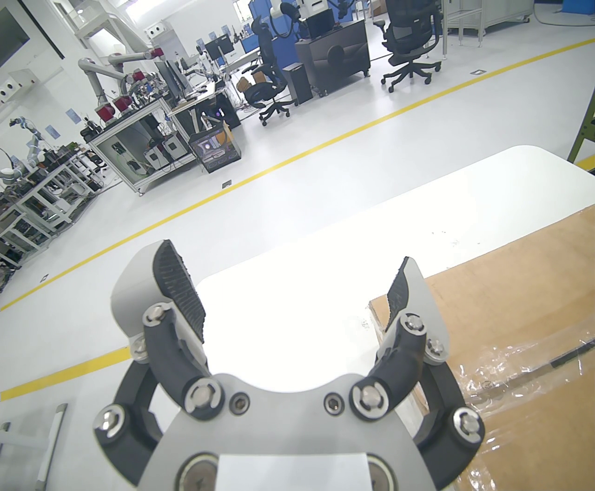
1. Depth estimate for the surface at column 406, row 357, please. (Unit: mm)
72 mm.
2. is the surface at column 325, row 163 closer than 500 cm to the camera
Yes.
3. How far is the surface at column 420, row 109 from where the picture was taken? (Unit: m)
2.035 m.
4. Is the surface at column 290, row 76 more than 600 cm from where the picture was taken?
No.
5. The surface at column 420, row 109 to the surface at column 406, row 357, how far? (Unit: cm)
267.6 cm.
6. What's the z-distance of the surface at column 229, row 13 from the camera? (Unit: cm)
471.6 cm.
